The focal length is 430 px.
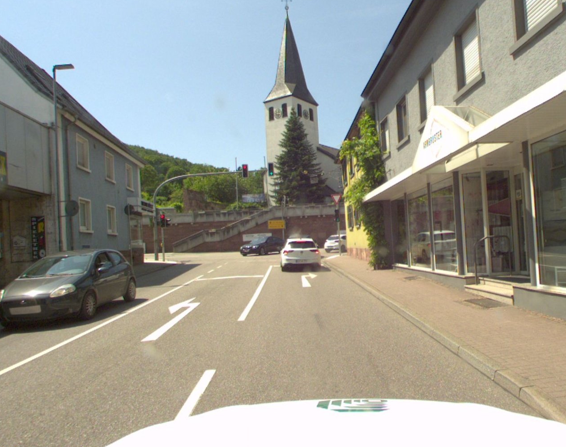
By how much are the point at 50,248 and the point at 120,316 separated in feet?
29.8

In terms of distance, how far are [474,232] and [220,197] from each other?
6840 cm

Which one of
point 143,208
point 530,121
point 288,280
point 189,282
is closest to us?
point 530,121

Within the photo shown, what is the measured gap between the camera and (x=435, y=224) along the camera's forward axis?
11.6 m

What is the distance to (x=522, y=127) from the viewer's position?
5.94 meters

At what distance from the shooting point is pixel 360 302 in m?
9.62

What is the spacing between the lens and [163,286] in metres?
15.9

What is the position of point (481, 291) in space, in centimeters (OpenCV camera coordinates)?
(413, 138, 842)

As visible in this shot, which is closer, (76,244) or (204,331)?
(204,331)

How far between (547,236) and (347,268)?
11.7 m

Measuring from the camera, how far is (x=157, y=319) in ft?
28.9

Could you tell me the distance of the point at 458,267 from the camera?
9679mm

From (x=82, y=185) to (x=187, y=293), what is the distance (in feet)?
33.2

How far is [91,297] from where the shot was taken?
395 inches

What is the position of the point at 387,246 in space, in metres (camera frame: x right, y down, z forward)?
(4.02, 0.87, 15.97)

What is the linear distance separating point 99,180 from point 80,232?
3.58 m

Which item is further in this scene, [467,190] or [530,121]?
[467,190]

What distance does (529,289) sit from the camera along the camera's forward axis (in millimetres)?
6643

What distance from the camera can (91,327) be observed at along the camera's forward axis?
28.7ft

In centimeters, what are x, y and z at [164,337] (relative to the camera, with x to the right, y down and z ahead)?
(-176, 174, 704)

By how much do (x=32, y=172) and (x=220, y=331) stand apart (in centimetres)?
1232

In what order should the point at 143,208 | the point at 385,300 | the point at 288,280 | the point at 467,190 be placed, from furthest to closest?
the point at 143,208 → the point at 288,280 → the point at 467,190 → the point at 385,300
